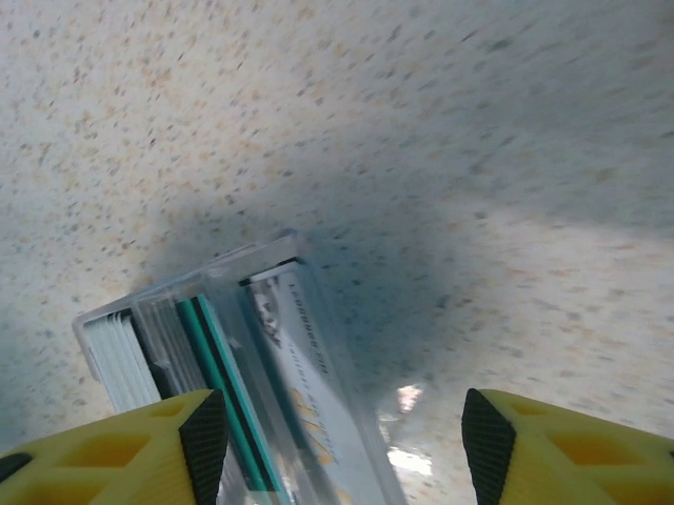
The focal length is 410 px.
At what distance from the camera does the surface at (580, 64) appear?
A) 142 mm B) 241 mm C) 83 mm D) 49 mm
A

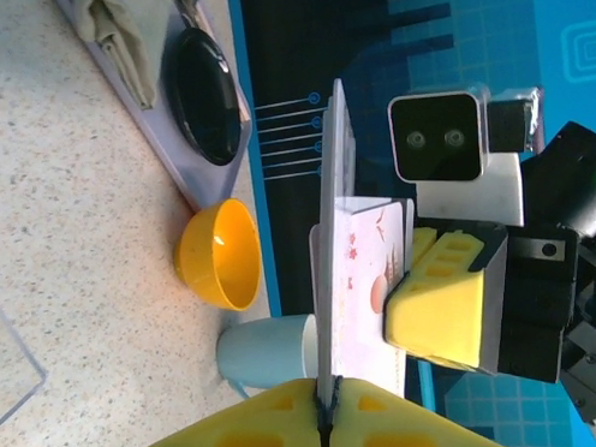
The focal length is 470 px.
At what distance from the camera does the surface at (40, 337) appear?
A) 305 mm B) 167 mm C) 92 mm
A

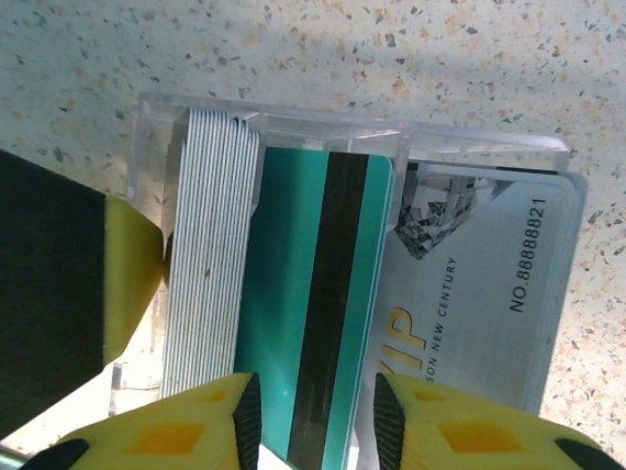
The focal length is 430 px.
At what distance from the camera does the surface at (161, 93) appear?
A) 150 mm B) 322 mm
A

